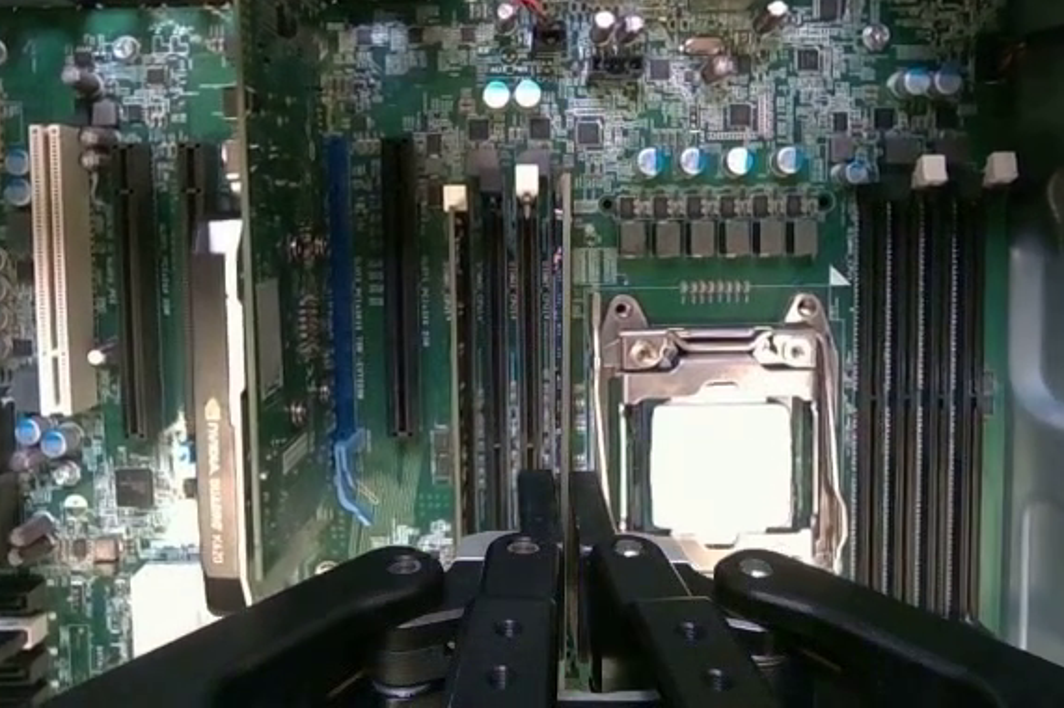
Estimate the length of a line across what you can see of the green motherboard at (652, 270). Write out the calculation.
Real span ≈ 26.6 cm
Edge pixels: (142, 303), (1003, 249)
Span in the image = √((1003 - 142)² + (303 - 249)²) = 863 px
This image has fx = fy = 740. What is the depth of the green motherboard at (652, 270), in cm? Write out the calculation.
Distance = focal length · real span / span in the image = 740 · 26.6 / 863 = 22.8 cm
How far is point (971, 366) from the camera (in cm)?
22.3
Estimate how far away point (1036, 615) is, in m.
0.217
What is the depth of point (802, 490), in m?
0.223
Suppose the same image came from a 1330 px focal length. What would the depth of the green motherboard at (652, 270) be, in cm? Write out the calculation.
Distance = focal length · real span / span in the image = 1330 · 26.6 / 863 = 41.0 cm
